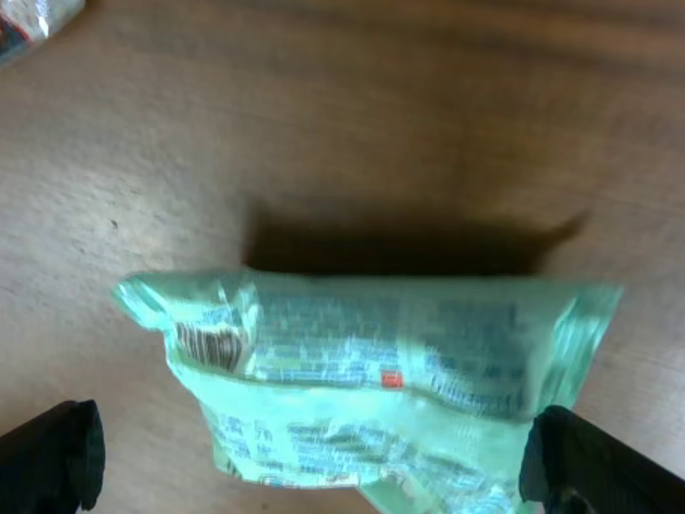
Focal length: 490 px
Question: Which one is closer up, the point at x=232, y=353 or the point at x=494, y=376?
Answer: The point at x=494, y=376.

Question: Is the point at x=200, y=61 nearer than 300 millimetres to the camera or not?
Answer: Yes.

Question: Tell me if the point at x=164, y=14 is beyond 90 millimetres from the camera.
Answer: Yes.

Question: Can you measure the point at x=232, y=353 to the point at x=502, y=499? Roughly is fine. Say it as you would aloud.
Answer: Seventy-eight millimetres.

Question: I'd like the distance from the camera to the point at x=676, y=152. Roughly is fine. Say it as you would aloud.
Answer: One hundred eight millimetres.

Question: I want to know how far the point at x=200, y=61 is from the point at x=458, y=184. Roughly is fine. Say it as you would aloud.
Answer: Seventy-nine millimetres.

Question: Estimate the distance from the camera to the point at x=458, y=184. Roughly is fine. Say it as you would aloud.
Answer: One hundred twenty-six millimetres.

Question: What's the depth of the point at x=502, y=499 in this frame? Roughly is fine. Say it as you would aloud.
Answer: One hundred twenty-two millimetres.

